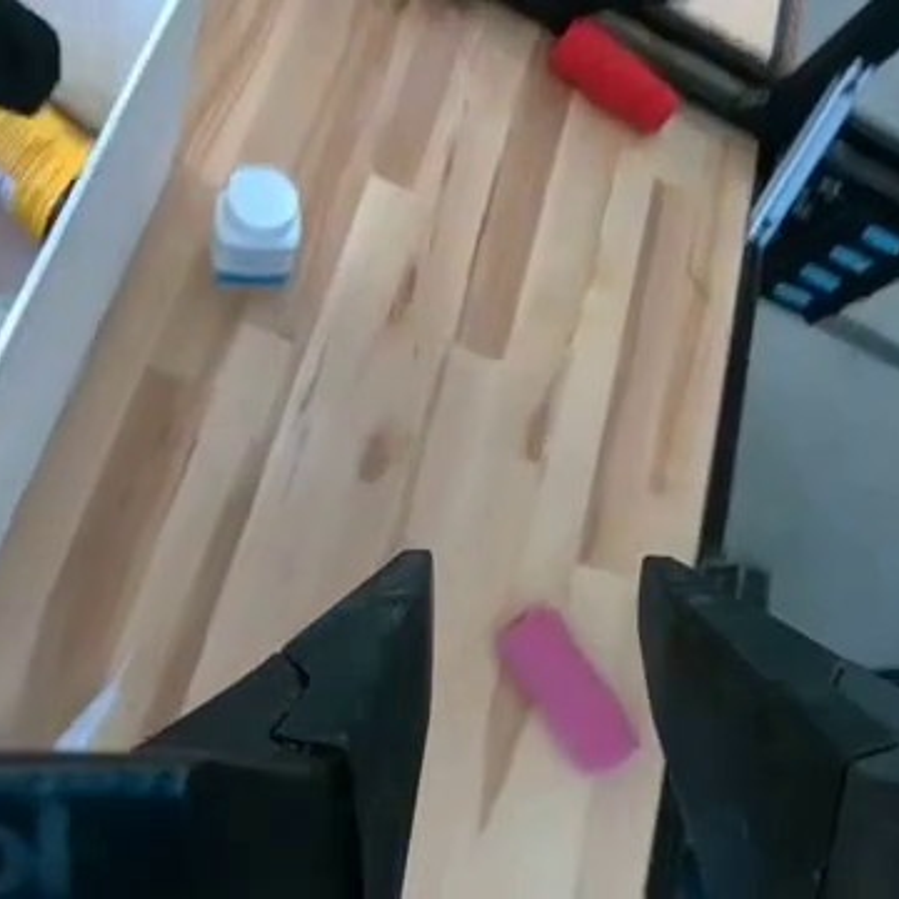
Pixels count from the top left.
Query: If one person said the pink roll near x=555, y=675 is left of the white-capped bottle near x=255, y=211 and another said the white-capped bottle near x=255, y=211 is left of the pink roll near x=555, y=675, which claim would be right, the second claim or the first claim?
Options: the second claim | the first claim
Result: the second claim
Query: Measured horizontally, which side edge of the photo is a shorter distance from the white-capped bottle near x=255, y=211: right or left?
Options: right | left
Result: left
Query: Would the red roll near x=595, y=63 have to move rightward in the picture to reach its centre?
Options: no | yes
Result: no
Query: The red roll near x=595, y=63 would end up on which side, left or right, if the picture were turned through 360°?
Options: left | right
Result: right
